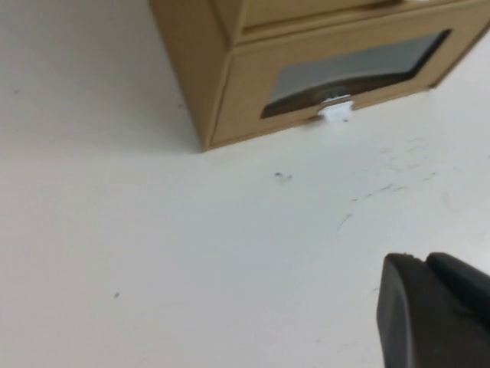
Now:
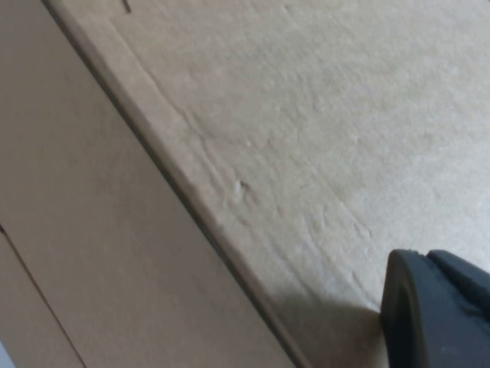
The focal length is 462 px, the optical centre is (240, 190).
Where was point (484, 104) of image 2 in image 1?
out of view
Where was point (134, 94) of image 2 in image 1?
out of view
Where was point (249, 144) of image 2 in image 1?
out of view
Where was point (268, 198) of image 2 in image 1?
out of view
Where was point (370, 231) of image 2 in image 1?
out of view
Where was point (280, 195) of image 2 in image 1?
out of view
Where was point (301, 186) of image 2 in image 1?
out of view
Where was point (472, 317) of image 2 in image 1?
on the gripper
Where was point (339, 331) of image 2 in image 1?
out of view
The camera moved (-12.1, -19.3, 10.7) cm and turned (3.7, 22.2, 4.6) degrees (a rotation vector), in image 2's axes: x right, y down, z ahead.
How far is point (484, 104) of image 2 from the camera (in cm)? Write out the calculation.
Same point in image 1: out of view, so can't triangulate
Estimated depth ≈ 25.9 cm
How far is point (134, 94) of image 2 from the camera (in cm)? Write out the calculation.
Same point in image 1: out of view, so can't triangulate
Estimated depth ≈ 13.1 cm
